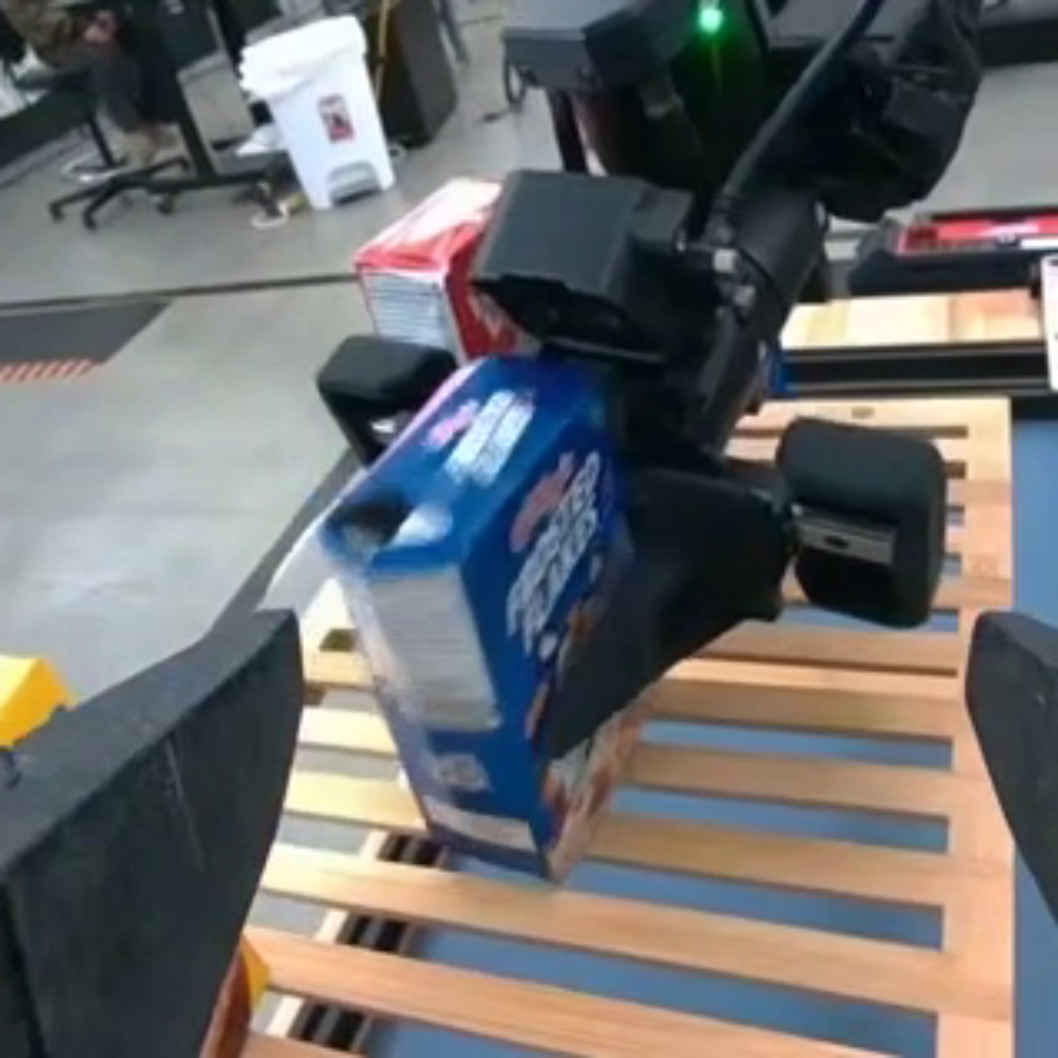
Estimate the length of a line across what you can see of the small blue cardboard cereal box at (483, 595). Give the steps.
True span ≈ 12.7 cm
Opposite edges: (448, 388), (532, 873)
Span in the image = √((532 − 448)² + (873 − 388)²) = 492 px
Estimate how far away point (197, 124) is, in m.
4.358
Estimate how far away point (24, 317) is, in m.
3.748
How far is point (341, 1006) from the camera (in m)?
0.276
